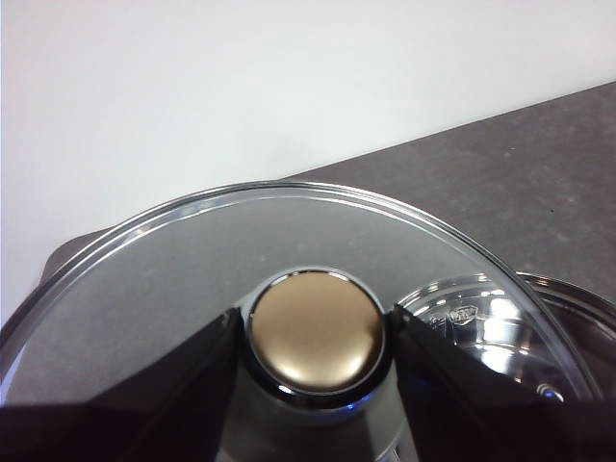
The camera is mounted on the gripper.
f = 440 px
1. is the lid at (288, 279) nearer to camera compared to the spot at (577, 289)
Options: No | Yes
Yes
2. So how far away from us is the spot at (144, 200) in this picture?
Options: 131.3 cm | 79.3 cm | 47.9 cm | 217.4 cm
79.3 cm
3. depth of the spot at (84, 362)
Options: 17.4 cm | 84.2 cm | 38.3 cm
17.4 cm
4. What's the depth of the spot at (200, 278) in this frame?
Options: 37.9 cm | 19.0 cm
19.0 cm
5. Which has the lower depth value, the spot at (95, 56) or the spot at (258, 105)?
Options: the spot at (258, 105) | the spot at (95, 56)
the spot at (95, 56)
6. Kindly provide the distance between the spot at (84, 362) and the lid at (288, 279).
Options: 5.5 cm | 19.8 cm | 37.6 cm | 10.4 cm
10.4 cm
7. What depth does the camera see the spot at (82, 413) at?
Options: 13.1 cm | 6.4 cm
6.4 cm
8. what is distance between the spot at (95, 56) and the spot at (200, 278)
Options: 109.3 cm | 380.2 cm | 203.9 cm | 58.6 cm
58.6 cm
